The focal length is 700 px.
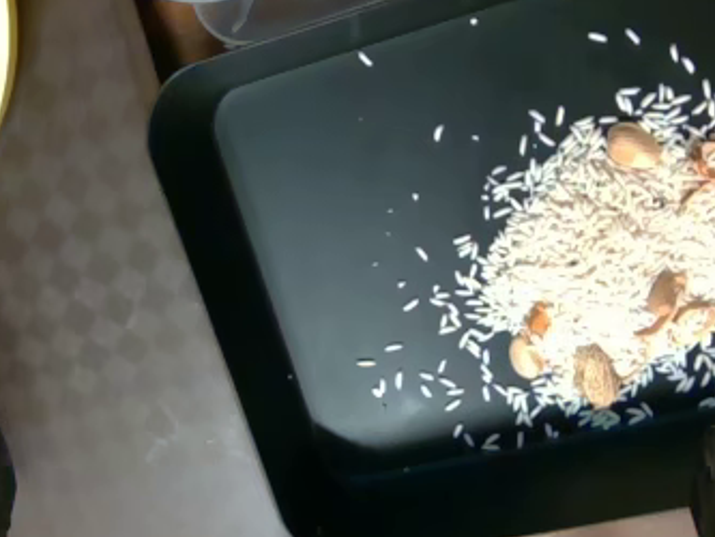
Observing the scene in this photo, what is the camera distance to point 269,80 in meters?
0.250

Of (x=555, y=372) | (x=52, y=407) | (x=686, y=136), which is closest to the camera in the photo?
(x=686, y=136)

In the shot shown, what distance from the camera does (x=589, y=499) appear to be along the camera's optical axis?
254 mm

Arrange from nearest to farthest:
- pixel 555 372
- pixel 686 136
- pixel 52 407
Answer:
pixel 686 136
pixel 555 372
pixel 52 407

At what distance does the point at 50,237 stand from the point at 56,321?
0.036 metres

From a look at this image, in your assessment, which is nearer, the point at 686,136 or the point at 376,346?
the point at 686,136

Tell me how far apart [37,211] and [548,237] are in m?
0.198

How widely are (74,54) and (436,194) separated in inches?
5.72

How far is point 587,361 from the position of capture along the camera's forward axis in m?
0.260

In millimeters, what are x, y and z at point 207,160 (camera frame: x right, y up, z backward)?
(-56, 40, -255)

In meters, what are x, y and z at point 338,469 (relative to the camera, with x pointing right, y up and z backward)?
(-0.008, -0.083, -0.293)

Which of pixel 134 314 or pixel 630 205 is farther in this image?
pixel 134 314

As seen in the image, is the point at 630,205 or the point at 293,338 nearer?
the point at 630,205

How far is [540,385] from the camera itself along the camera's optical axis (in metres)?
0.273

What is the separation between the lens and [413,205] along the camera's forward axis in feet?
0.846

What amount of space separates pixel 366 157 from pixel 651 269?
109 mm

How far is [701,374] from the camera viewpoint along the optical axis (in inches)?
10.44

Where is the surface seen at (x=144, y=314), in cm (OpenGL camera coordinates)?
(-8.6, -1.9, -28.2)

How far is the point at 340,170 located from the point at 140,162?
77 millimetres

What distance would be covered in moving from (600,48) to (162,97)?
0.484 feet

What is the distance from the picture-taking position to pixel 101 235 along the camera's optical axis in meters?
0.274

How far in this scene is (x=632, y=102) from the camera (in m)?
0.239

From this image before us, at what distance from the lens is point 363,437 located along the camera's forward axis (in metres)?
0.288
